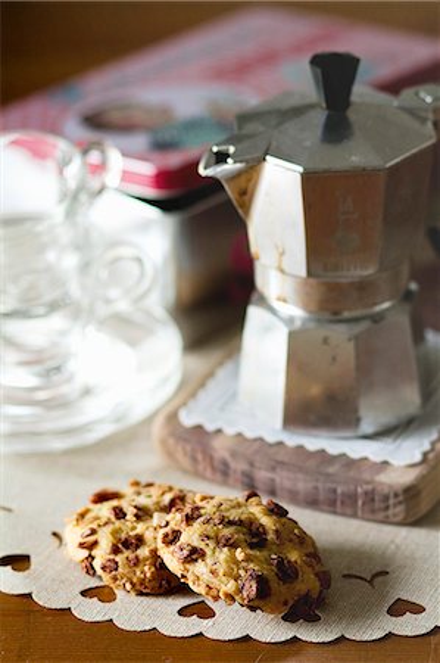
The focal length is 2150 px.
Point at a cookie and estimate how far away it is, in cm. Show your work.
Location: (245, 554)
Opposite edges: (164, 525), (328, 585)
Apparent size = sqrt((328 - 164)^2 + (585 - 525)^2) = 175 px
True size ≈ 6.7 cm
Distance from the camera = focal length * true size / apparent size = 2150 * 6.7 / 175 = 82.3 cm
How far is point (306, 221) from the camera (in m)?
0.869
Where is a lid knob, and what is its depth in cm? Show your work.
Location: (334, 78)
Opposite edges: (333, 53), (336, 111)
Apparent size = sqrt((336 - 333)^2 + (111 - 53)^2) = 58 px
True size ≈ 2.4 cm
Distance from the camera = focal length * true size / apparent size = 2150 * 2.4 / 58 = 89.0 cm
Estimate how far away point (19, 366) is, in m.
0.984
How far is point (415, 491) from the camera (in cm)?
87.1
